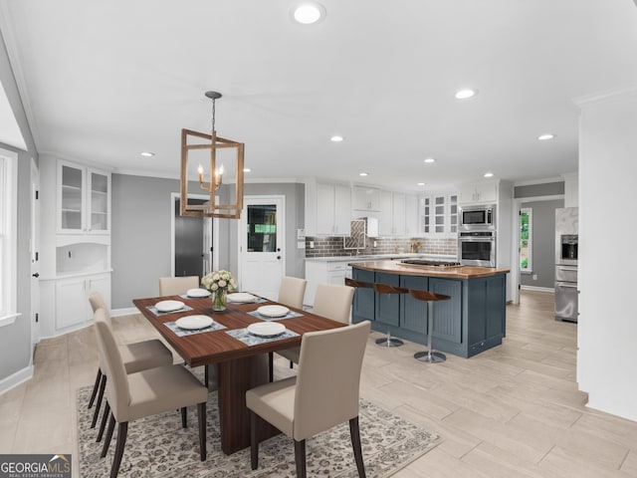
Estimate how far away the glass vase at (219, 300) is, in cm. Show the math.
Opposite edges: (219, 290), (219, 311)
Physical span ≈ 16.4 cm
Apparent span = 311 - 290 = 21 px
Focal length ≈ 360 px
Depth = focal length * physical span / apparent span = 360 * 16.4 / 21 = 281.1 cm
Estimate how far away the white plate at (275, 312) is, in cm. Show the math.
Opposite edges: (256, 311), (290, 311)
Physical span ≈ 25.5 cm
Apparent span = 290 - 256 = 34 px
Depth = focal length * physical span / apparent span = 360 * 25.5 / 34 = 270.0 cm
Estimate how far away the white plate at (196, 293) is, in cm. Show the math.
Opposite edges: (185, 294), (211, 294)
Physical span ≈ 23.6 cm
Apparent span = 211 - 185 = 26 px
Depth = focal length * physical span / apparent span = 360 * 23.6 / 26 = 326.8 cm
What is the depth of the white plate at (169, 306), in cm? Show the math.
Opposite edges: (154, 307), (184, 304)
Physical span ≈ 24.0 cm
Apparent span = sqrt((184 - 154)^2 + (307 - 304)^2) = 30 px
Depth = focal length * physical span / apparent span = 360 * 24.0 / 30 = 288.0 cm
